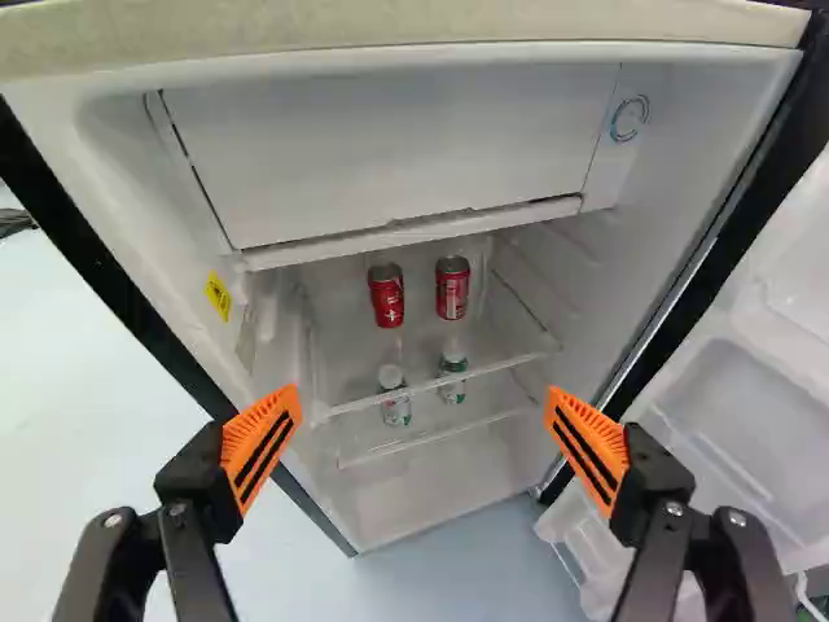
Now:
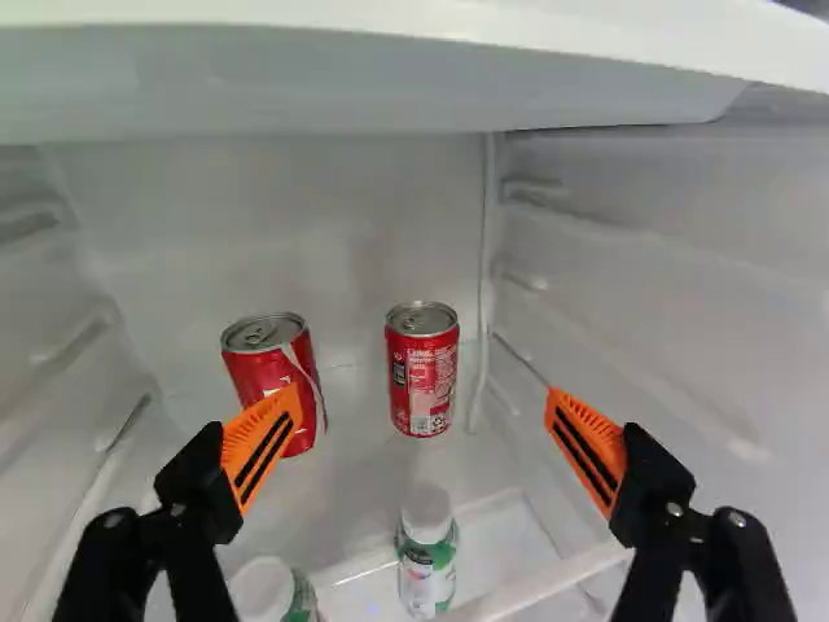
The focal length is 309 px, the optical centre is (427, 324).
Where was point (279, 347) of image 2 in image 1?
[393, 279]
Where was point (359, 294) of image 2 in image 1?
[413, 247]
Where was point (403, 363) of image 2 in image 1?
[444, 285]
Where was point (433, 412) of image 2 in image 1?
[457, 307]
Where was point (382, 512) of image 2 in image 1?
[426, 366]
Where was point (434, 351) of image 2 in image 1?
[458, 279]
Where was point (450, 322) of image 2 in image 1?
[466, 265]
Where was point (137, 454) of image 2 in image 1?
[314, 331]
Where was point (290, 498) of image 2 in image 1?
[377, 359]
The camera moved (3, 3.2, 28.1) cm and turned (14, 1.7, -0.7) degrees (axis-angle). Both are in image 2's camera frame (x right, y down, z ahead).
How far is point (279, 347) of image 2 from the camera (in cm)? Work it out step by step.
In image 1: (393, 279)
Lens distortion: small
With the camera's turn undone = (393, 279) rotated by (-14, -1.7, 0.7) degrees = (384, 354)
Shift in x = 384 - 279 = 105 px
Pixels from centre = 384 - 427 = -43 px
Depth = (focal length × move right - pixels from centre × move ahead) / shift = (309 × 3 - (-43) × 28.1) / 105 = (927 - (-1208.3)) / 105 = 2135.3 / 105 = 20.3 cm
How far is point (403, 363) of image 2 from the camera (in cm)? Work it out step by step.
In image 1: (444, 285)
Lens distortion: small
With the camera's turn undone = (444, 285) rotated by (-14, -1.7, 0.7) degrees = (435, 361)
Shift in x = 435 - 403 = 32 px
Pixels from centre = 435 - 427 = 8 px
Depth = (focal length × move right - pixels from centre × move ahead) / shift = (309 × 3 - 8 × 28.1) / 32 = (927 - 224.8) / 32 = 702.2 / 32 = 21.9 cm
